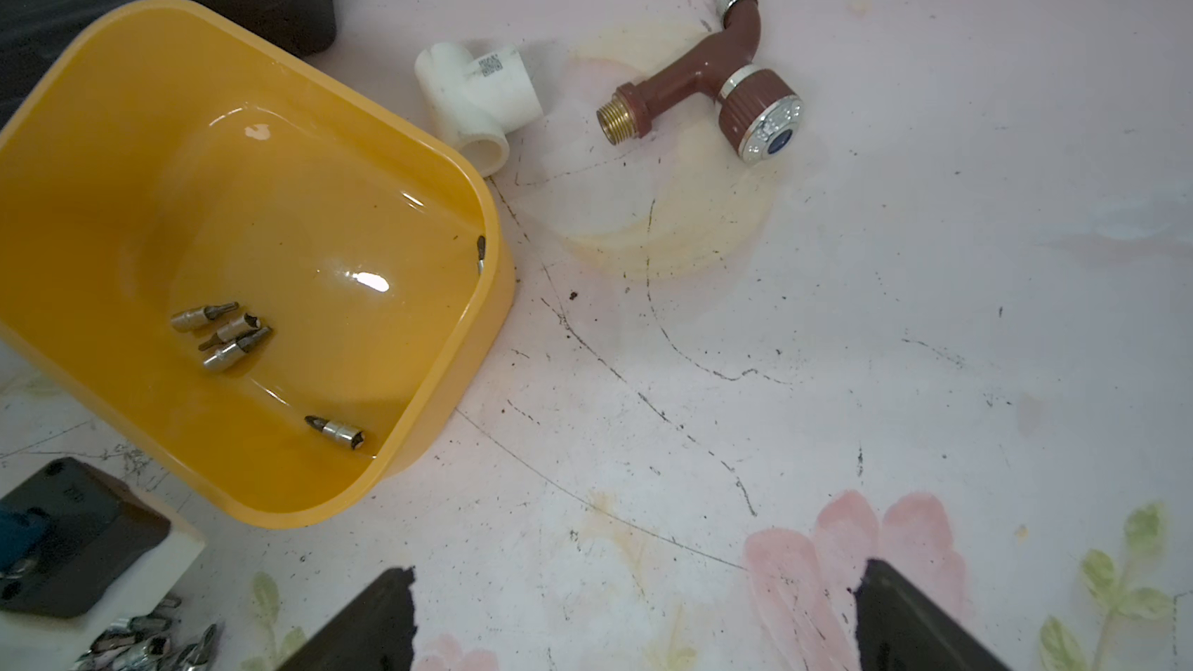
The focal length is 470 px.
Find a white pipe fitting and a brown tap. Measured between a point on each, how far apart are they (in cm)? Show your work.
White pipe fitting: at (479, 94), depth ≈ 24.5 cm
Brown tap: at (717, 71), depth ≈ 25.0 cm
Difference across the image ≈ 12.5 cm
Depth difference = 25.0 - 24.5 = 0.5 cm
Total distance = √(difference across the image² + depth difference²) = √(12.5² + 0.5²) = 12.5 cm
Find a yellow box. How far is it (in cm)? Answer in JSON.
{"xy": [189, 173], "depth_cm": 28.1}
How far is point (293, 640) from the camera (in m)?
0.238
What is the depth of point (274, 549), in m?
0.246
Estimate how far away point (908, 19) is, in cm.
27.6
